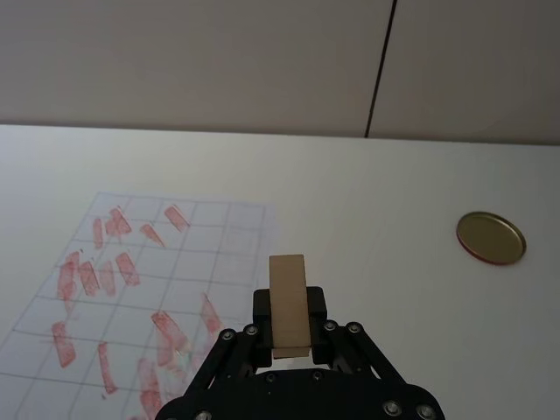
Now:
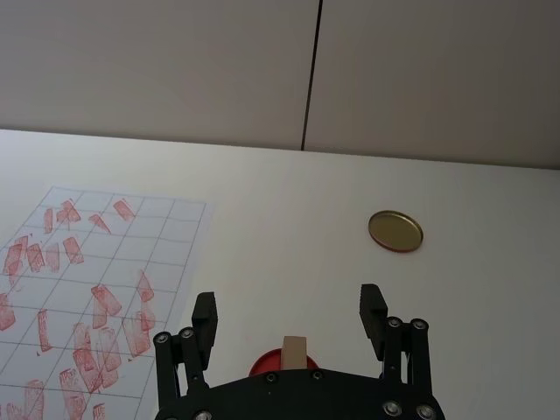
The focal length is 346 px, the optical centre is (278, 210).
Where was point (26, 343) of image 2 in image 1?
[90, 383]
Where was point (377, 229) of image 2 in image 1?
[468, 235]
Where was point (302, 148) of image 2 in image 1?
[367, 134]
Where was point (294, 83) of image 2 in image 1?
[362, 60]
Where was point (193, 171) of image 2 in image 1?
[248, 167]
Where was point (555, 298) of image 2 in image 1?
out of view
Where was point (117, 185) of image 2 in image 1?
[166, 187]
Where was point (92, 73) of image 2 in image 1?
[130, 59]
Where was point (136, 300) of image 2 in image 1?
[201, 330]
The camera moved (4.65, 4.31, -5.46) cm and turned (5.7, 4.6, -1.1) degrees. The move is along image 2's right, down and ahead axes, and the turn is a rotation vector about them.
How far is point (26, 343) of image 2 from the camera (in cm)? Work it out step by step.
Same point in image 1: (90, 383)
Lens distortion: small
Corrected for the turn = (90, 383) rotated by (-5.7, -4.6, 1.1) degrees = (35, 435)
Disparity in y = 435 - 343 = 92 px
Pixels from centre = 435 - 210 = 225 px
Depth = (focal length * move down - pixels from centre * move ahead) / disparity = (346 * 4.31 - 225 * (-5.46)) / 92 = (1491.26 - (-1228.5)) / 92 = 2719.76 / 92 = 29.6 cm
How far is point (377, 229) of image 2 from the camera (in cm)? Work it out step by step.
Same point in image 1: (468, 235)
Lens distortion: small
Corrected for the turn = (468, 235) rotated by (-5.7, -4.6, 1.1) degrees = (435, 272)
Disparity in x = 435 - 377 = 58 px
Pixels from centre = 435 - 278 = 157 px
Depth = (focal length * move right - pixels from centre * move ahead) / disparity = (346 * 4.65 - 157 * (-5.46)) / 58 = (1608.9 - (-857.22)) / 58 = 2466.12 / 58 = 42.5 cm
